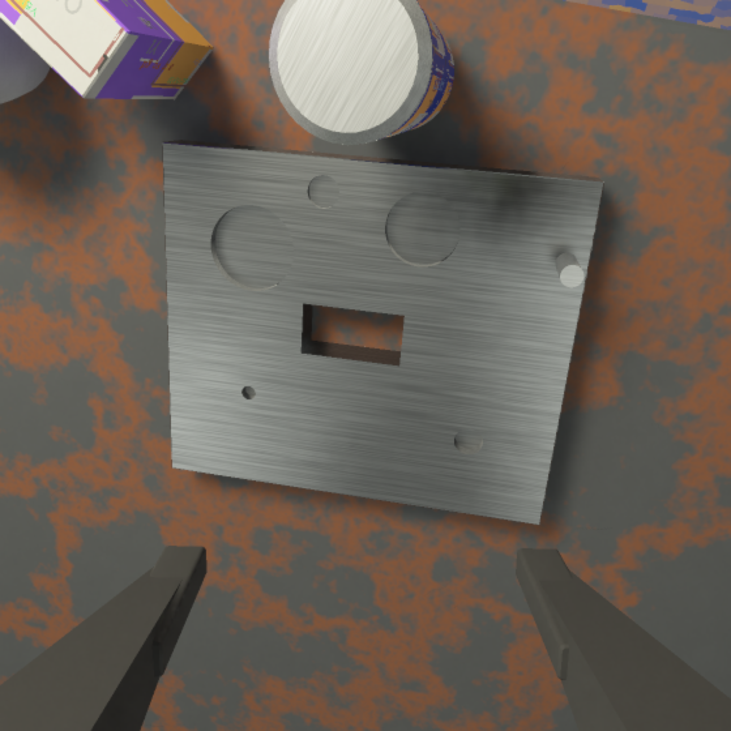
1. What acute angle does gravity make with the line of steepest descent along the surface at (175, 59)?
0 deg.
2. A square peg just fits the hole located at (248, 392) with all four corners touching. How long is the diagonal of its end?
0.8 cm.
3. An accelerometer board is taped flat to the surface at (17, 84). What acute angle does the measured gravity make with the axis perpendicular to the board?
81 deg.
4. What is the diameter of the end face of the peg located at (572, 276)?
1.0 cm.
